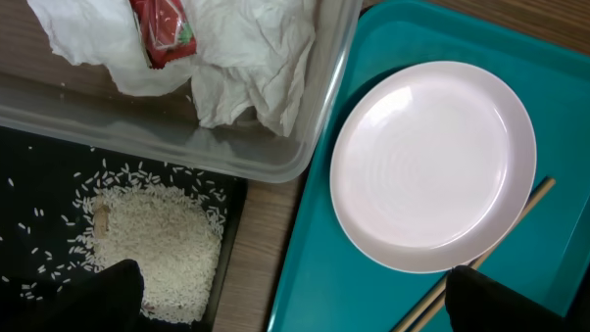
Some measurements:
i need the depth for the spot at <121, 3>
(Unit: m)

Roughly 0.226 m.

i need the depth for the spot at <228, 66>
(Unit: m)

Maybe 0.228 m.

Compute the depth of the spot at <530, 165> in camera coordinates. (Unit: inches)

I'd say 11.3 in.

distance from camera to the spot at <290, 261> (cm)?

About 29.3 cm from the camera.

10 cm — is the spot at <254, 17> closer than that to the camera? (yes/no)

No

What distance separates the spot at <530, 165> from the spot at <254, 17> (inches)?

It comes to 10.8 in.

